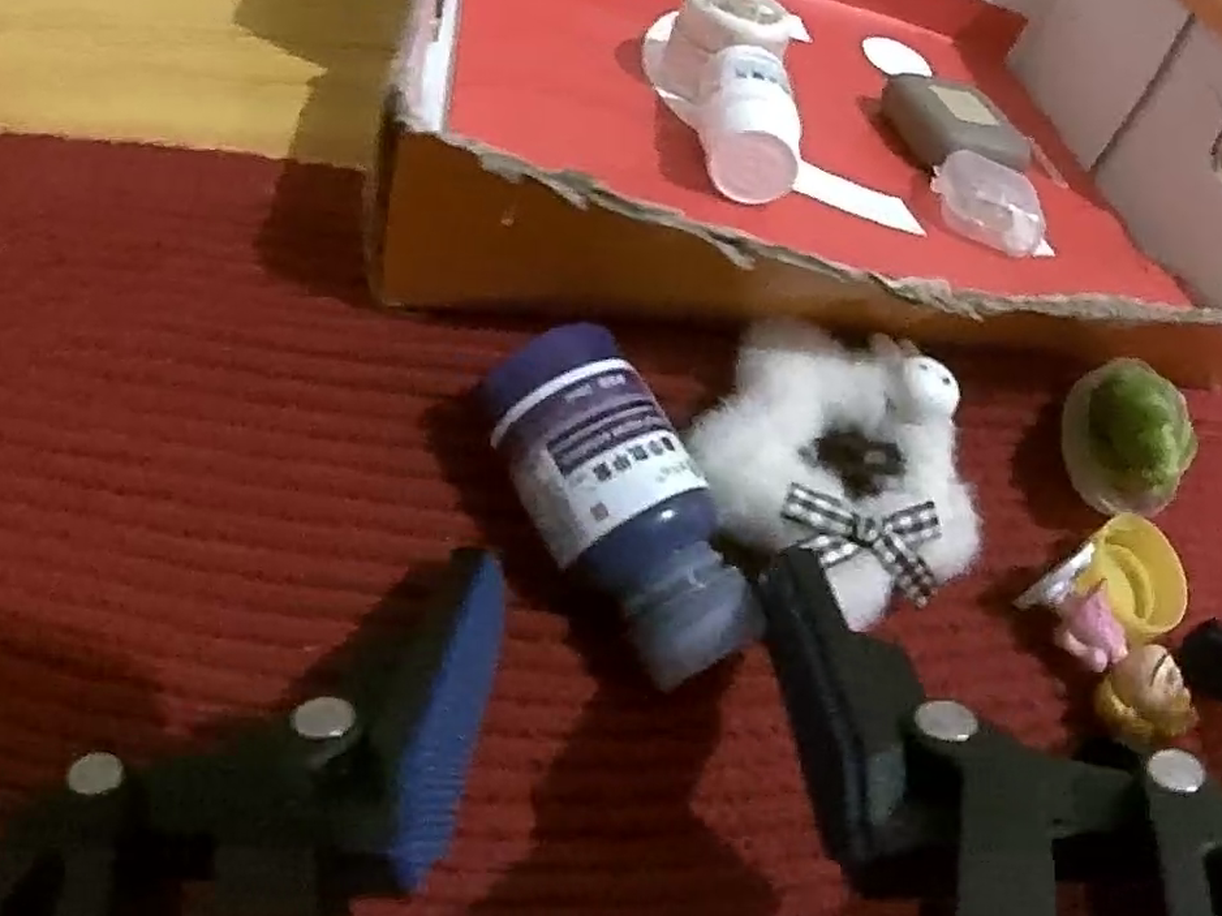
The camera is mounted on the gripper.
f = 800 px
To tow the bow toward the nearer side edge of the picture, do you pull it right?
=> Yes
If the image were spun a whole turn in its own plane, would the purple bottle seen at (614, 495) lie to the right or left of the bow?
=> Left
Which side of the purple bottle seen at (614, 495), left or right in the camera view, faces away from the white plush toy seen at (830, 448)?
=> Left
